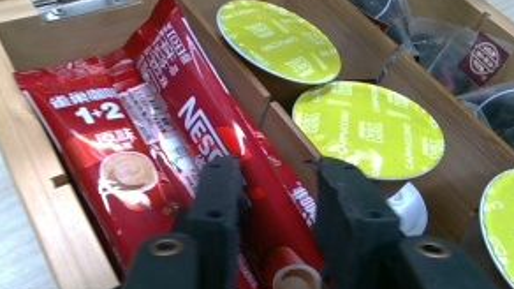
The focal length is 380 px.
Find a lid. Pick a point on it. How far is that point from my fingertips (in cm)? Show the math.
Where the fingertips would meet: at (278, 196), depth ≈ 11.4 cm
Lid: at (367, 127), depth ≈ 13.2 cm
Ahead = object depth − fingertip depth = 13.2 − 11.4 = 1.8 cm
Right of the fingertips ≈ 3.2 cm
Down from the fingertips ≈ -2.2 cm
Total distance = √(ahead² + right² + down²) = √(1.8² + 3.2² + (-2.2)²) = 4.3 cm
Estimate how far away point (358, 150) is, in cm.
12.4
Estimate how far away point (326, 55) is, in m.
0.15
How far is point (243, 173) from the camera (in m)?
0.10
